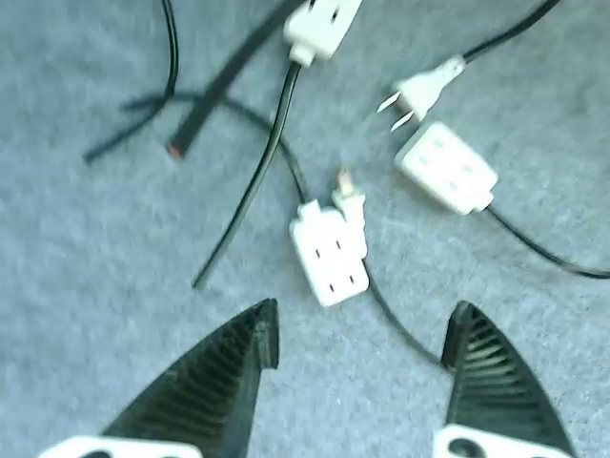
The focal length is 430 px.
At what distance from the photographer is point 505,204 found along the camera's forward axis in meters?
0.248

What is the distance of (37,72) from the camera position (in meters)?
0.210

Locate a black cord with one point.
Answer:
(255, 180)

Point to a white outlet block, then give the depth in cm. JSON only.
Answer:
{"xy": [445, 169], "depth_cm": 22.0}

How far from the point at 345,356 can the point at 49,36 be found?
9.15 inches

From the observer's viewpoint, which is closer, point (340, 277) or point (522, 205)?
point (340, 277)

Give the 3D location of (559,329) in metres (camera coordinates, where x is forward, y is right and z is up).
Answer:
(0.270, 0.155, -0.063)

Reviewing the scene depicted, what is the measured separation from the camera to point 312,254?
0.220 meters

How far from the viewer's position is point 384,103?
0.746 feet

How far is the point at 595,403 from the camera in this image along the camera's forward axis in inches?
11.29

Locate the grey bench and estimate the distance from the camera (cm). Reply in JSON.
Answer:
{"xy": [87, 248], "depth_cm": 23.1}

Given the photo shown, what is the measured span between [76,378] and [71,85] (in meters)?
0.162

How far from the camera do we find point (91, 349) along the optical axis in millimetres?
245

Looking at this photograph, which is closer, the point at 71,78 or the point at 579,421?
the point at 71,78

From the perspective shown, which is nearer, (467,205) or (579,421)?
(467,205)

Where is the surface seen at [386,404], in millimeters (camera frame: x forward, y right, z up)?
(274, 47, -111)

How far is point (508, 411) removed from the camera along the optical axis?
83 mm

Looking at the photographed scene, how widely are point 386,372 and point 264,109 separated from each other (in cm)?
17.3

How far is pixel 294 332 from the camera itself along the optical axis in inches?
10.05
